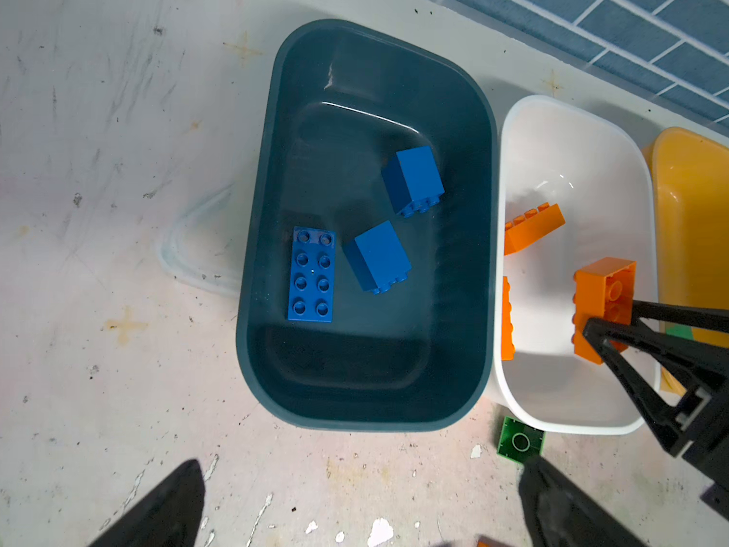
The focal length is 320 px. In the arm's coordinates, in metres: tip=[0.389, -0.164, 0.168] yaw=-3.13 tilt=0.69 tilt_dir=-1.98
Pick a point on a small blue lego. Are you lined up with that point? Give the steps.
Small blue lego: at (409, 174)
Going straight down, the gripper lands at: (303, 406)
Offset right in the image: about 0.083 m
Offset up in the image: about 0.153 m
Image right, in the arm's axes = (cos(yaw), sin(yaw)) = (cos(-3.13), sin(-3.13)) = (-1.000, -0.012)
Image up, in the arm's axes = (-sin(yaw), cos(yaw)) = (0.012, -1.000)
Move = offset right * image right + offset up * image up = 0.083 * (-1.000, -0.012) + 0.153 * (0.012, -1.000) = (-0.081, -0.154) m
New position = tip + move = (0.389, -0.164) + (-0.081, -0.154) = (0.308, -0.318) m
Length of the move = sqrt((-0.081)^2 + (-0.154)^2) = 0.174 m
Lined up (within 0.02 m)? 0.174 >= 0.02, so no
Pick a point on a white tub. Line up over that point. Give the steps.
White tub: at (573, 161)
Going straight down, the gripper lands at: (303, 406)
Offset right in the image: about 0.260 m
Offset up in the image: about 0.192 m
Image right, in the arm's axes = (cos(yaw), sin(yaw)) = (cos(-3.13), sin(-3.13)) = (-1.000, -0.012)
Image up, in the arm's axes = (-sin(yaw), cos(yaw)) = (0.012, -1.000)
Move = offset right * image right + offset up * image up = 0.260 * (-1.000, -0.012) + 0.192 * (0.012, -1.000) = (-0.258, -0.195) m
New position = tip + move = (0.389, -0.164) + (-0.258, -0.195) = (0.131, -0.359) m
Length of the move = sqrt((-0.258)^2 + (-0.195)^2) = 0.323 m
Lined up before the move (within 0.02 m)? 0.323 >= 0.02, so no
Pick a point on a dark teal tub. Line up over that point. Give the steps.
Dark teal tub: at (390, 369)
Going straight down, the gripper lands at: (303, 406)
Offset right in the image: about 0.078 m
Offset up in the image: about 0.012 m
Image right, in the arm's axes = (cos(yaw), sin(yaw)) = (cos(-3.13), sin(-3.13)) = (-1.000, -0.012)
Image up, in the arm's axes = (-sin(yaw), cos(yaw)) = (0.012, -1.000)
Move = offset right * image right + offset up * image up = 0.078 * (-1.000, -0.012) + 0.012 * (0.012, -1.000) = (-0.078, -0.013) m
New position = tip + move = (0.389, -0.164) + (-0.078, -0.013) = (0.311, -0.177) m
Length of the move = sqrt((-0.078)^2 + (-0.013)^2) = 0.079 m
Lined up before the move (within 0.02 m)? 0.079 >= 0.02, so no
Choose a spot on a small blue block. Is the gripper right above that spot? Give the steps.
Small blue block: at (310, 306)
Going straight down, the gripper lands at: (303, 406)
Offset right in the image: about 0.010 m
Offset up in the image: about 0.056 m
Image right, in the arm's axes = (cos(yaw), sin(yaw)) = (cos(-3.13), sin(-3.13)) = (-1.000, -0.012)
Image up, in the arm's axes = (-sin(yaw), cos(yaw)) = (0.012, -1.000)
Move = offset right * image right + offset up * image up = 0.010 * (-1.000, -0.012) + 0.056 * (0.012, -1.000) = (-0.009, -0.056) m
New position = tip + move = (0.389, -0.164) + (-0.009, -0.056) = (0.380, -0.220) m
Length of the move = sqrt((-0.009)^2 + (-0.056)^2) = 0.057 m
Lined up (within 0.02 m)? 0.057 >= 0.02, so no
